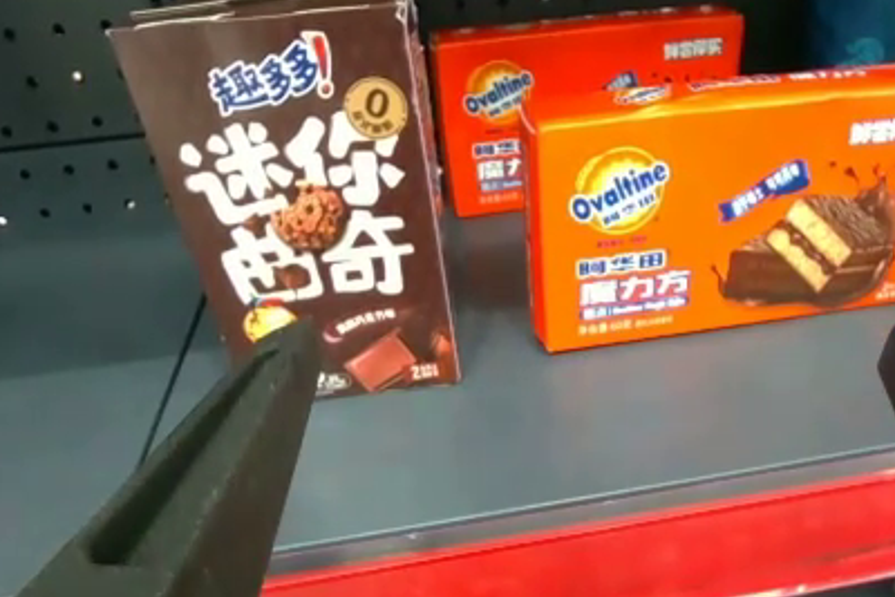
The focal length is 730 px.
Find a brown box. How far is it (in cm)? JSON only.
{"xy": [276, 79], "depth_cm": 22.7}
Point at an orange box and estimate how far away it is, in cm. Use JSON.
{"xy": [732, 193], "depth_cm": 28.7}
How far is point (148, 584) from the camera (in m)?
0.072
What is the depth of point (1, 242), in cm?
45.1
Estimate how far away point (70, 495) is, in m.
0.278
